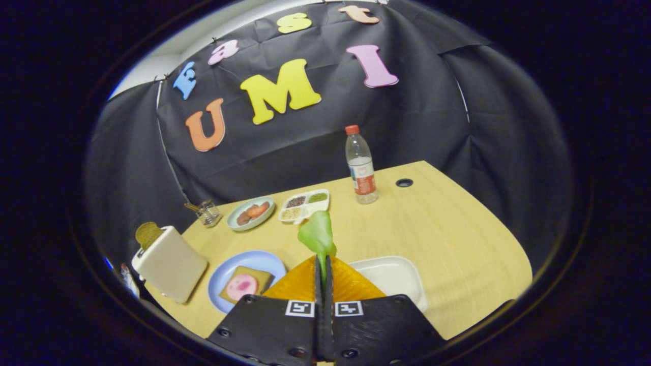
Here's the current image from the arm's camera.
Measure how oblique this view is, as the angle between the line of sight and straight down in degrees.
about 68°
